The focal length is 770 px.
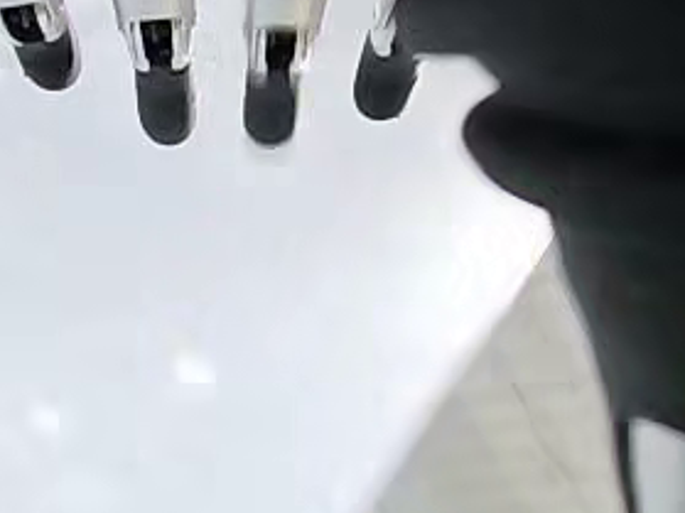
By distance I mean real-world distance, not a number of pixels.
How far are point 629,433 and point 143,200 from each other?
625 millimetres

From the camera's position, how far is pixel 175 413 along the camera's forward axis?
68.4cm

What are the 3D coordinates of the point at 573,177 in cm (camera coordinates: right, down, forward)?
(2.2, -0.8, 7.7)

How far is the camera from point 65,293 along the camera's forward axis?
0.62 meters

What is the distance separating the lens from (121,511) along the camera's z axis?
63.7cm

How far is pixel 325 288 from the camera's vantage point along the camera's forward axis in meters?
0.83

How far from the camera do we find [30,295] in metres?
0.59

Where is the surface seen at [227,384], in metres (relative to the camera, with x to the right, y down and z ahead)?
(-0.112, 0.123, 0.729)

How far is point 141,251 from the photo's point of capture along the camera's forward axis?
672 millimetres

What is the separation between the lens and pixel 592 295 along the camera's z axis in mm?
87

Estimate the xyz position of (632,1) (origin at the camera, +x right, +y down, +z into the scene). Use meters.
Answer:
(0.022, -0.020, 0.061)

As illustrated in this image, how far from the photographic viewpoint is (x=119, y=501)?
0.64 metres

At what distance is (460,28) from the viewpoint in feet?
0.24
